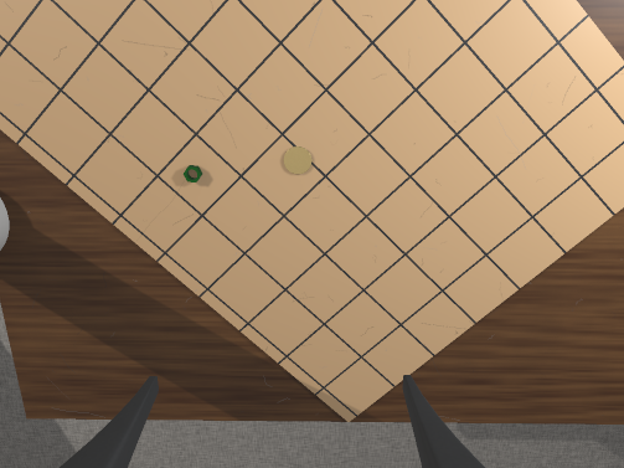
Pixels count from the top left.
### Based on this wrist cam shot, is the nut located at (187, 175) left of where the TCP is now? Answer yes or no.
Yes

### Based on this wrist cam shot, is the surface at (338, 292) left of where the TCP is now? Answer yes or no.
No

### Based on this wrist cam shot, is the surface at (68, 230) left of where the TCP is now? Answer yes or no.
Yes

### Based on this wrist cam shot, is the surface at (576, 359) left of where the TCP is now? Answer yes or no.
No

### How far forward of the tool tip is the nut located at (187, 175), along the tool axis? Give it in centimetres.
~25.6 centimetres

